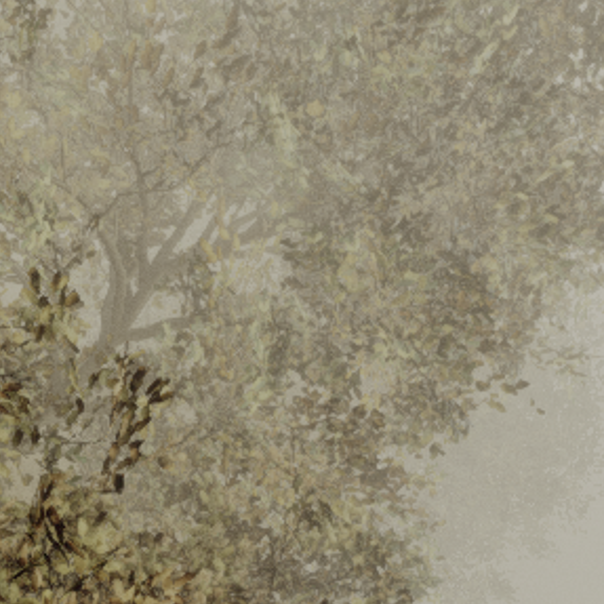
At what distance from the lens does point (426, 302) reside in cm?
557

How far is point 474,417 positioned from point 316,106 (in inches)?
549

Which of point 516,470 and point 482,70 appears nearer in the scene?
point 482,70

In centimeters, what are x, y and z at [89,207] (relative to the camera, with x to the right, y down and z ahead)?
(-241, -101, 761)

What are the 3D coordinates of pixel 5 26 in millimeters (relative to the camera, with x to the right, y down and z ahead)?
(-3372, -3026, 7849)

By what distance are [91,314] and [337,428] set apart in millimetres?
16798

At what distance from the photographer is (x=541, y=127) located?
17.8 ft

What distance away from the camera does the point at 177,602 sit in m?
3.85

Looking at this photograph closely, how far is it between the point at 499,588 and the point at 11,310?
21396 mm

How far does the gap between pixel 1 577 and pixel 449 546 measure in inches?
870

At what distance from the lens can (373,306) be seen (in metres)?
5.76

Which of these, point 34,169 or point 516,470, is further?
point 516,470

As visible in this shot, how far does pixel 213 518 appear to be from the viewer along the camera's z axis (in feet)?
18.9

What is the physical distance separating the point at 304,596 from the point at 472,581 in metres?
19.3

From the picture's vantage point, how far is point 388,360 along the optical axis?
19.1 ft

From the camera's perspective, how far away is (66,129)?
28.5 feet

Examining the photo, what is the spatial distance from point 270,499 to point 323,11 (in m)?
5.72

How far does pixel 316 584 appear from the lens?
7485 mm

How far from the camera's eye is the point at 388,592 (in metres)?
6.01

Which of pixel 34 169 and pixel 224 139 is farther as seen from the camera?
pixel 224 139

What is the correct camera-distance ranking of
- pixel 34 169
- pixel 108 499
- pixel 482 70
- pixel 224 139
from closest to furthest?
pixel 108 499 < pixel 482 70 < pixel 34 169 < pixel 224 139

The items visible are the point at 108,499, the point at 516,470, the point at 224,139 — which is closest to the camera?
the point at 108,499

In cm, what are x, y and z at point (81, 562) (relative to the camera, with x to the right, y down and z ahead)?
(-136, 161, 382)
